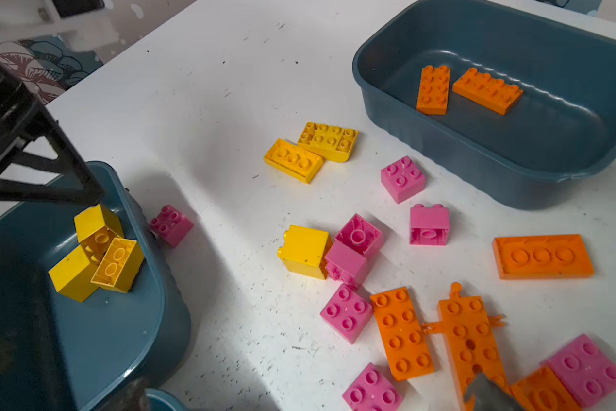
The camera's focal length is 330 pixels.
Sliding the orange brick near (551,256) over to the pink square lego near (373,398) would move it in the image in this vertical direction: down.
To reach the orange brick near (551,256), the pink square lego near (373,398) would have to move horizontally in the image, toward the right.
